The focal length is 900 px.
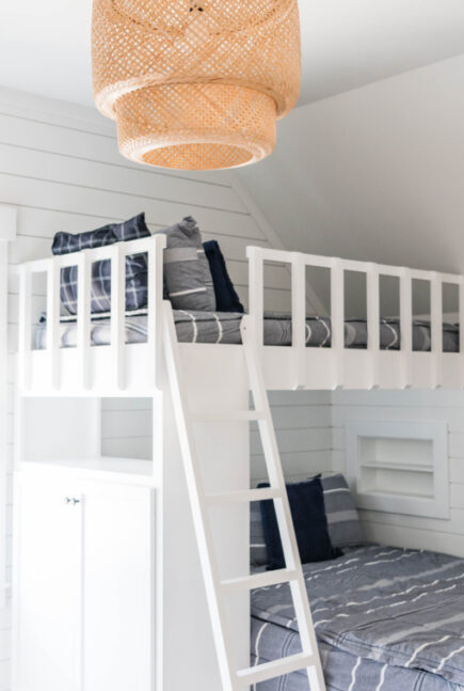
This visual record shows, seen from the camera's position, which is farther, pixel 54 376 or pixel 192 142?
pixel 54 376

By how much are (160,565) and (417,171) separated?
6.34 feet

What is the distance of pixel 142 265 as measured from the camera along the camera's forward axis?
2.91m

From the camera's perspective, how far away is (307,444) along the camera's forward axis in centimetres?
460

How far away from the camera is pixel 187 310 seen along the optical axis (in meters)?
2.93

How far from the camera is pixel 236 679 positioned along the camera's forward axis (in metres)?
2.58

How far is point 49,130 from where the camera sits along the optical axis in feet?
12.4

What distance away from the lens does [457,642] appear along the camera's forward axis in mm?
2701

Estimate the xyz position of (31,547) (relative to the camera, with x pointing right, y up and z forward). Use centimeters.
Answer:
(-76, -77, 347)

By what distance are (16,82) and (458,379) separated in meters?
2.19

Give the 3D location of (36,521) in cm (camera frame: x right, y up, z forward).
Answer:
(-73, -66, 343)

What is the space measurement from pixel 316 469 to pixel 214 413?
73.7 inches

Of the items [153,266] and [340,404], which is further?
[340,404]

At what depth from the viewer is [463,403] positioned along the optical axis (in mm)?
4097

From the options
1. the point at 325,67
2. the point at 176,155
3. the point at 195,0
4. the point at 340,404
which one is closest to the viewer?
the point at 195,0

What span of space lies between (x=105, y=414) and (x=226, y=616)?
126 centimetres

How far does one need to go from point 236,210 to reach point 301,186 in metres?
0.39

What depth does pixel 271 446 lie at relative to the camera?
3001mm

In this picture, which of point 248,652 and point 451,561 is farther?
point 451,561

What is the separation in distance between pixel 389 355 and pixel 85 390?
121 cm

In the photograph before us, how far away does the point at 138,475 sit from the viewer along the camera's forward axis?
2.95 meters

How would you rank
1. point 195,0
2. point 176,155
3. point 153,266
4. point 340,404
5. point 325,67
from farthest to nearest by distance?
1. point 340,404
2. point 325,67
3. point 153,266
4. point 176,155
5. point 195,0

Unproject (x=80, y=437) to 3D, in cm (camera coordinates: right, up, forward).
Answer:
(-62, -38, 376)
